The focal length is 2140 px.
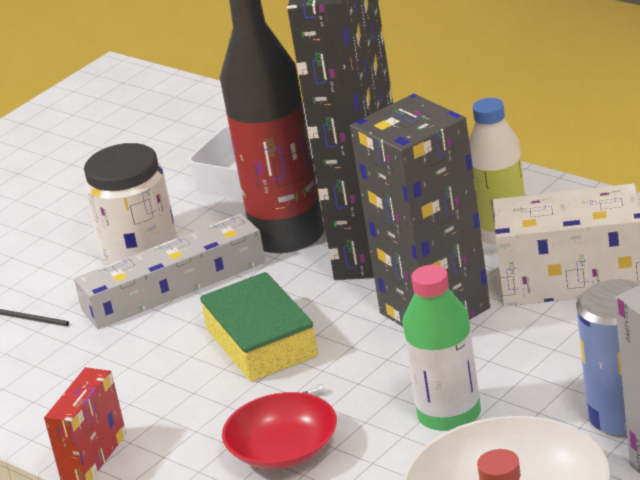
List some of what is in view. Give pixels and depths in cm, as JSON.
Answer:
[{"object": "box", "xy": [169, 270], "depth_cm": 209.3}]

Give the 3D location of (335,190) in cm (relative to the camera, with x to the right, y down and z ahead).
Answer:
(1.5, -4.7, 204.0)

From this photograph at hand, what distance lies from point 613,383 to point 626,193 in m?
0.274

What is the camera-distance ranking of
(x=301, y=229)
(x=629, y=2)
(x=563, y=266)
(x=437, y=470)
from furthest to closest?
1. (x=629, y=2)
2. (x=301, y=229)
3. (x=563, y=266)
4. (x=437, y=470)

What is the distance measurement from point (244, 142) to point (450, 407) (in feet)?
1.282

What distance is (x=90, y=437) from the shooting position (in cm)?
186.8

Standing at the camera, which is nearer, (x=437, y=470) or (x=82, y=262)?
(x=437, y=470)

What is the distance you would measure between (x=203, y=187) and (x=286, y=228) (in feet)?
0.562

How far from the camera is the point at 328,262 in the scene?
6.975 ft

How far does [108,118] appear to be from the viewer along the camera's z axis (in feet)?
8.076

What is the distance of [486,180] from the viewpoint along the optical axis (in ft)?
6.790

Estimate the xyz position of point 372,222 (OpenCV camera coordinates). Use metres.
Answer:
(0.048, -0.016, 1.969)

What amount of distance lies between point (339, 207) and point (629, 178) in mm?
1803

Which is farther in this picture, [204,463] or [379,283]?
[379,283]

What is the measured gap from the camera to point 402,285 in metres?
1.974

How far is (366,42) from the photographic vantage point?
2.059 m

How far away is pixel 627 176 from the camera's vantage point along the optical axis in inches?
148.78

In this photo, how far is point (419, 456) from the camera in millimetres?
1781
